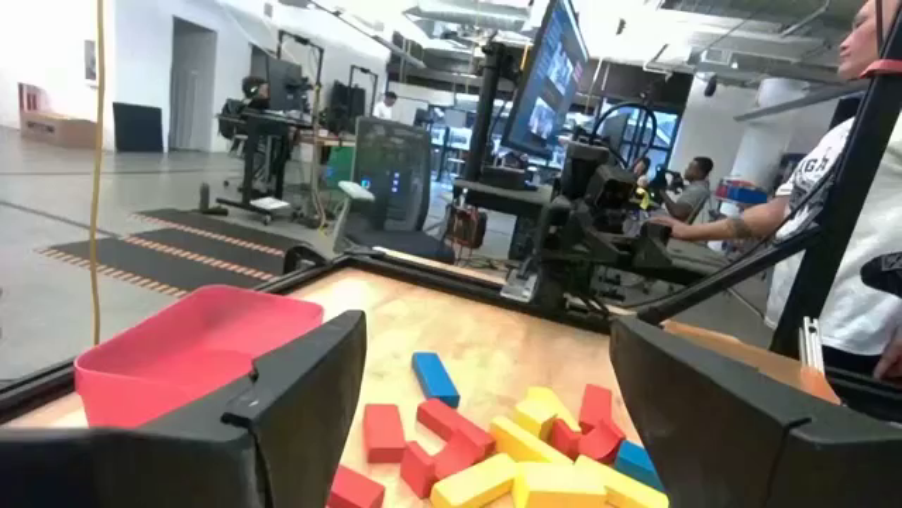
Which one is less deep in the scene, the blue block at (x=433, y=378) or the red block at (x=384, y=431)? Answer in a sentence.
The nearer to the camera, of the blue block at (x=433, y=378) and the red block at (x=384, y=431), is the red block.
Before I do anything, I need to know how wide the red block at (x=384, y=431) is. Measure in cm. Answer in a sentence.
The red block at (x=384, y=431) is roughly 3.2 centimeters across.
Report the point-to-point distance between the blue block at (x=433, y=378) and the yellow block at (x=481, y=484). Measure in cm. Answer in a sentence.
The actual distance between the blue block at (x=433, y=378) and the yellow block at (x=481, y=484) is close to 15.0 centimeters.
